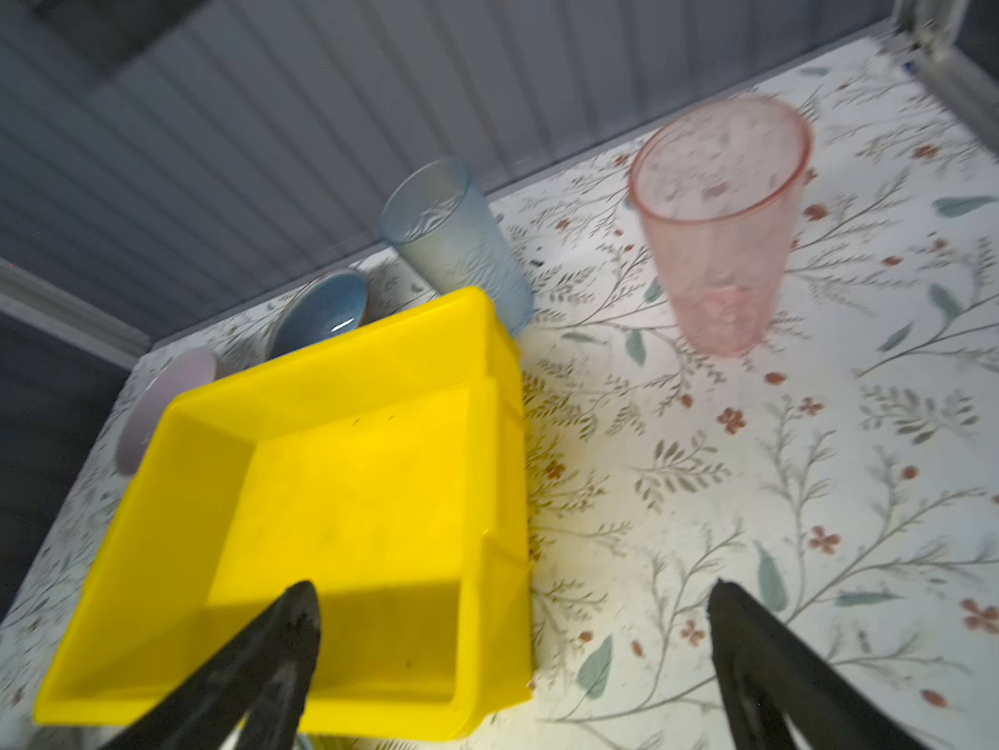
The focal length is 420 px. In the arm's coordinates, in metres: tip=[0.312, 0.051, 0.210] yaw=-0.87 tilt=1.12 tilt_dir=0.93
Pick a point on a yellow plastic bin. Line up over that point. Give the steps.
Yellow plastic bin: at (336, 467)
Going straight down, the gripper lands at: (655, 645)
Error right in the picture: about -0.281 m
Error up in the picture: about 0.147 m
Picture right, in the arm's axes = (cos(yaw), sin(yaw)) = (cos(-0.87), sin(-0.87)) = (0.645, -0.764)
Picture up, in the arm's axes = (-sin(yaw), cos(yaw)) = (0.764, 0.645)
Move = error right * picture right + error up * picture up = -0.281 * (0.645, -0.764) + 0.147 * (0.764, 0.645) = (-0.069, 0.309) m
Goal = tip + move = (0.312, 0.051) + (-0.069, 0.309) = (0.243, 0.360) m
Distance to move = sqrt((-0.069)^2 + 0.309^2) = 0.317 m
Already lined up (within 0.02 m)? 0.317 >= 0.02, so no
